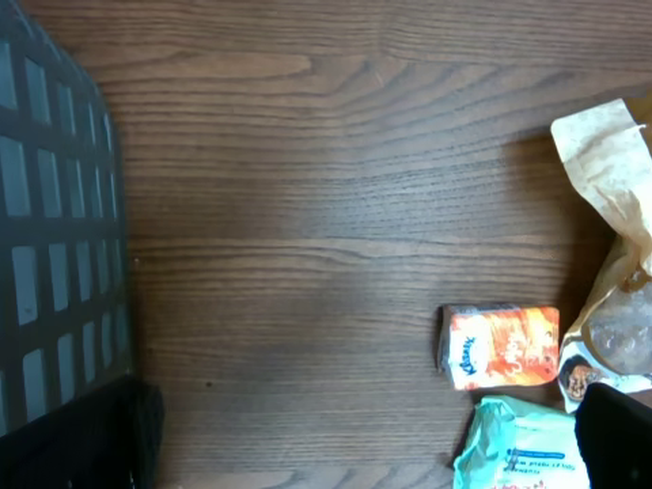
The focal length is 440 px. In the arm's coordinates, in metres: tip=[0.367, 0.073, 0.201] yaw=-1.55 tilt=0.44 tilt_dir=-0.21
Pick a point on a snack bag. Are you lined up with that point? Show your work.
Snack bag: pixel (497, 338)
Where the gripper would land: (331, 286)
Error right in the image ≈ 0.108 m
Error up in the image ≈ -0.031 m
Image right, in the arm's axes = (cos(yaw), sin(yaw)) = (cos(-1.55), sin(-1.55)) = (0.021, -1.000)
Image up, in the arm's axes = (-sin(yaw), cos(yaw)) = (1.000, 0.021)
Move = error right · image right + error up · image up = 0.108 · (0.021, -1.000) + (-0.031) · (1.000, 0.021) = (-0.029, -0.109) m
Goal = tip + move = (0.367, 0.073) + (-0.029, -0.109) = (0.338, -0.036) m
Distance to move = √((-0.029)² + (-0.109)²) = 0.113 m
Lined up (within 0.02 m)? 0.113 ≥ 0.02, so no
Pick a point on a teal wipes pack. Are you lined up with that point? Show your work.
Teal wipes pack: pixel (519, 455)
Where the gripper would land: (331, 286)
Error right in the image ≈ 0.126 m
Error up in the image ≈ -0.111 m
Image right, in the arm's axes = (cos(yaw), sin(yaw)) = (cos(-1.55), sin(-1.55)) = (0.021, -1.000)
Image up, in the arm's axes = (-sin(yaw), cos(yaw)) = (1.000, 0.021)
Move = error right · image right + error up · image up = 0.126 · (0.021, -1.000) + (-0.111) · (1.000, 0.021) = (-0.108, -0.128) m
Goal = tip + move = (0.367, 0.073) + (-0.108, -0.128) = (0.259, -0.055) m
Distance to move = √((-0.108)² + (-0.128)²) = 0.167 m
Lined up (within 0.02 m)? 0.167 ≥ 0.02, so no
